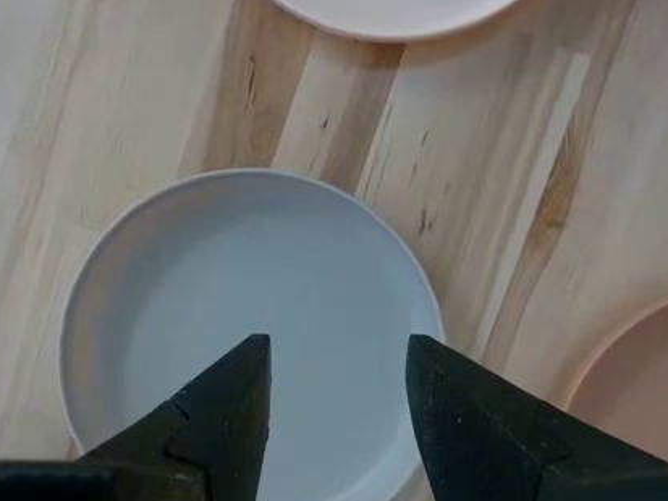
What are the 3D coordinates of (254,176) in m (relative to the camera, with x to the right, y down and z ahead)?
(-0.038, -0.035, 0.247)

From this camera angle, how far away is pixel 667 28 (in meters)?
0.270

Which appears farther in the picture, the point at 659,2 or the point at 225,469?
the point at 659,2

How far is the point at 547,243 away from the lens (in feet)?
0.885

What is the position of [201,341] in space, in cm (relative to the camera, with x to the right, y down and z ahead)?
(-6.8, 4.7, 26.3)

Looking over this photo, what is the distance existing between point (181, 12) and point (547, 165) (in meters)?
0.199

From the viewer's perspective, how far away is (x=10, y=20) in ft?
0.850

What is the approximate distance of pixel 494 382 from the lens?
8.3 centimetres

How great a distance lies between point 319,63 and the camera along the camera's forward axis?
0.868 feet

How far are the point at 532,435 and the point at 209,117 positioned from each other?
0.234 metres

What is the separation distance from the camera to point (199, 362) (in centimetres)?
26.3

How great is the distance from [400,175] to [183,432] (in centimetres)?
21.8

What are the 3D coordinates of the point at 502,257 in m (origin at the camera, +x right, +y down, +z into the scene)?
(0.084, 0.004, 0.269)

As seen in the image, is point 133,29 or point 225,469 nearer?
point 225,469

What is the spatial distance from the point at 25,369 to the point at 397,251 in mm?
203

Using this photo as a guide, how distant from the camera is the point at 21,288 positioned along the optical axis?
26.2cm

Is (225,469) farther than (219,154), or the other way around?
(219,154)

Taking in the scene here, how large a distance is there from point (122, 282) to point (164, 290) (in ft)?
0.069

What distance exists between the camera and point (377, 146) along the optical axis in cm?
26.6

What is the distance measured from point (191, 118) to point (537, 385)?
22.2cm

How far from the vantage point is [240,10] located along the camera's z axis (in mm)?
263
